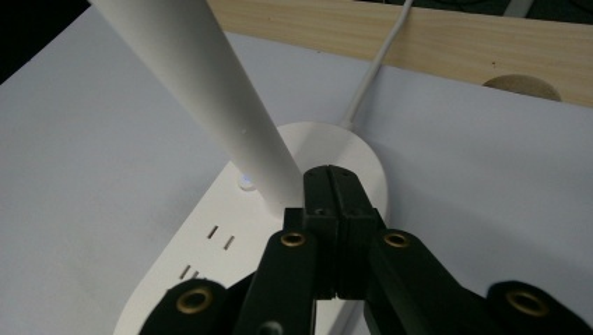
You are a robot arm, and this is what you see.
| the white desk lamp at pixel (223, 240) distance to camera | 15.9 centimeters |
